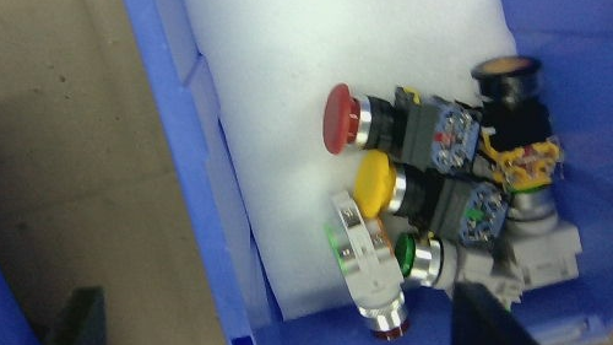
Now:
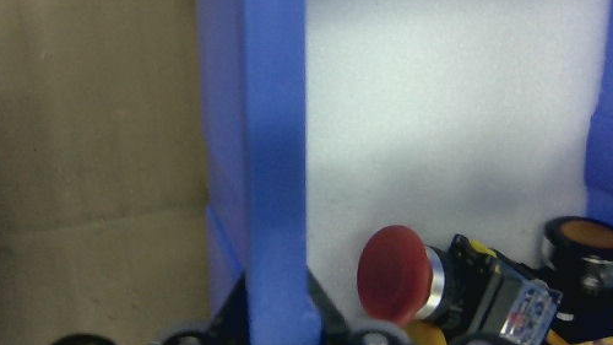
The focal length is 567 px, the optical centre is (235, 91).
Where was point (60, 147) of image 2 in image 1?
[135, 114]
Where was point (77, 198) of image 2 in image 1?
[155, 153]
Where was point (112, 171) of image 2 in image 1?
hidden
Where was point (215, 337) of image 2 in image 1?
on the gripper
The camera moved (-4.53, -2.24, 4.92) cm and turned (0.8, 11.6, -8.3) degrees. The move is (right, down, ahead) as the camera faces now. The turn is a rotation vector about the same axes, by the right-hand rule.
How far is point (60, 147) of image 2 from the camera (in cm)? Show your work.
In image 1: (135, 114)
Lens distortion: small
With the camera's turn undone = (135, 114) rotated by (-0.8, -11.6, 8.3) degrees = (8, 99)
Parallax in x = 8 - 60 = -52 px
Pixels from centre = 8 - 235 = -227 px
Depth = (focal length * move right - pixels from centre * move ahead) / parallax = (567 * (-4.53) - (-227) * 4.92) / (-52) = (-2568.51 - (-1116.84)) / (-52) = -1451.67 / (-52) = 27.9 cm
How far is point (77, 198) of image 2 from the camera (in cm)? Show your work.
In image 1: (155, 153)
Lens distortion: small
With the camera's turn undone = (155, 153) rotated by (-0.8, -11.6, 8.3) degrees = (24, 143)
Parallax in y = 143 - 198 = -55 px
Pixels from centre = 143 - 91 = 52 px
Depth = (focal length * move down - pixels from centre * move ahead) / parallax = (567 * (-2.24) - 52 * 4.92) / (-55) = (-1270.08 - 255.84) / (-55) = -1525.92 / (-55) = 27.7 cm
